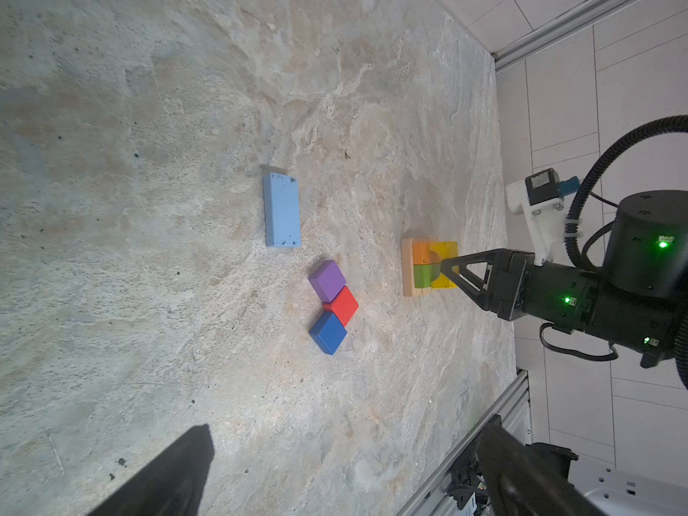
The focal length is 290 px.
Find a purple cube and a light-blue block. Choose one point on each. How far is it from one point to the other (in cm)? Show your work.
Purple cube: pixel (327, 280), depth ~ 29.4 cm
Light-blue block: pixel (281, 198), depth ~ 26.0 cm
Offset across the image ~ 8.1 cm
Depth offset = 29.4 - 26.0 = 3.4 cm
Total distance = sqrt(offset across the image**2 + depth offset**2) = sqrt(8.1**2 + 3.4**2) = 8.8 cm
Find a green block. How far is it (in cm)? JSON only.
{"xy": [422, 269], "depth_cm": 39.0}
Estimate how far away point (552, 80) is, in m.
0.655
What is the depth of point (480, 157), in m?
0.604
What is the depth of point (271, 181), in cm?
25.4
